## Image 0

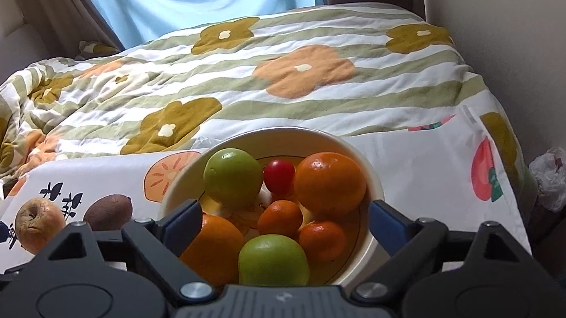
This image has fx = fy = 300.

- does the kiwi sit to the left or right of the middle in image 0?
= left
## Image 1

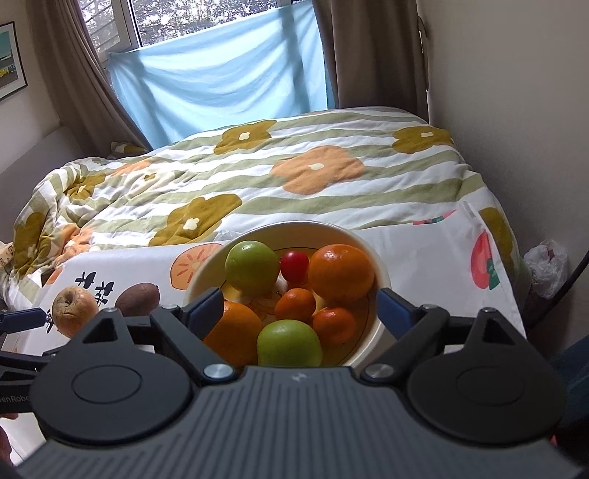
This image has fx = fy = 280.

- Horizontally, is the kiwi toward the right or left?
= left
